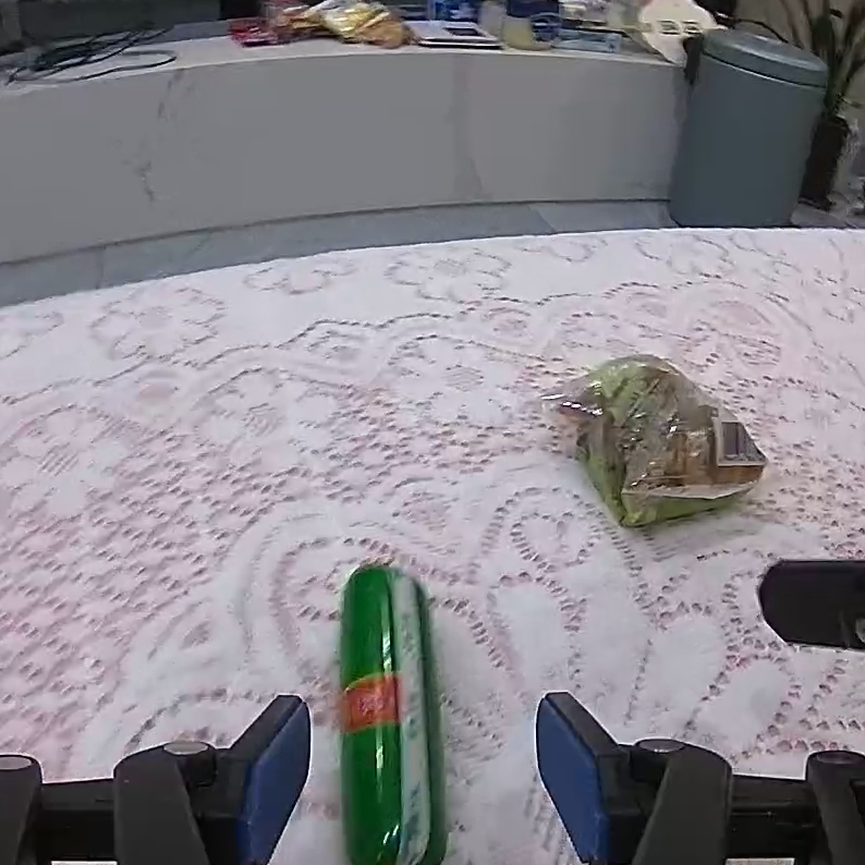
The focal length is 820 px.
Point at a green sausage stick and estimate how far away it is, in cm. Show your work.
Location: (392, 730)
Edges: (341, 730), (438, 728)
Span in the image = √((438 - 341)² + (730 - 728)²) = 97 px
Actual span ≈ 2.1 cm
Distance from the camera = focal length × actual span / span in the image = 820 × 2.1 / 97 = 17.8 cm
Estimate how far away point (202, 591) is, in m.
0.223
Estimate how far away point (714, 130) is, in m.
1.269
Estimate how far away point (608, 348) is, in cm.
32.8
